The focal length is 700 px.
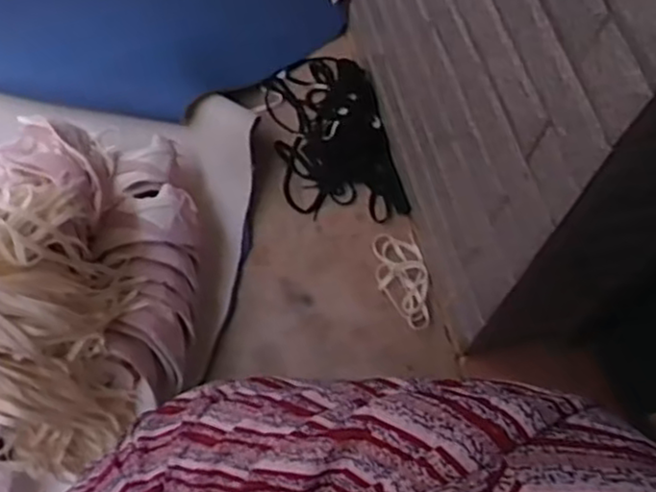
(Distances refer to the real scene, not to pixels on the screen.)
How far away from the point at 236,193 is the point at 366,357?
0.33 meters

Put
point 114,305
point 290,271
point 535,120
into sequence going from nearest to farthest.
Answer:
point 535,120 → point 114,305 → point 290,271

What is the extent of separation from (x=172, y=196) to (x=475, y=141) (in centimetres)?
43.8

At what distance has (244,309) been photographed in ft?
3.44

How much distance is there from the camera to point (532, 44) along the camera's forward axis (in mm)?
603

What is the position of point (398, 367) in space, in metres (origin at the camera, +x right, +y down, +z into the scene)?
(0.104, 0.178, 1.022)

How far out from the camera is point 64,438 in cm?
81.7

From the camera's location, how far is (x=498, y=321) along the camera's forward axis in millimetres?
880

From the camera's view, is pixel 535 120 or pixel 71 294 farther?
pixel 71 294

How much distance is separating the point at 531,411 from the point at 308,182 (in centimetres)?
94.0

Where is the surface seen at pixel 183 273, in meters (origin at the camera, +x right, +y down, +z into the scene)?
(-0.196, 0.037, 0.945)

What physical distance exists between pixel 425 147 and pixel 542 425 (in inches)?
29.92

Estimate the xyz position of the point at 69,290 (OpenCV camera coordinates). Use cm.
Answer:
(-28.7, 5.0, 77.6)

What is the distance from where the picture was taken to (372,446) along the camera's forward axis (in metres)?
0.26

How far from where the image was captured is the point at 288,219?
1.11m

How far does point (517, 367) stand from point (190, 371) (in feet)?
1.52

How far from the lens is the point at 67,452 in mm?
839

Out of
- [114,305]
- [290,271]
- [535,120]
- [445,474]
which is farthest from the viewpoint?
[290,271]

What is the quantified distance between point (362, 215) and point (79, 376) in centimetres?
50.4

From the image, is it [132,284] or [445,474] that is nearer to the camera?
[445,474]

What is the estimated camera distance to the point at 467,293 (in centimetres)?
91.7

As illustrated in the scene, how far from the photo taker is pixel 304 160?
117.1 cm

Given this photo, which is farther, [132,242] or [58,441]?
[132,242]
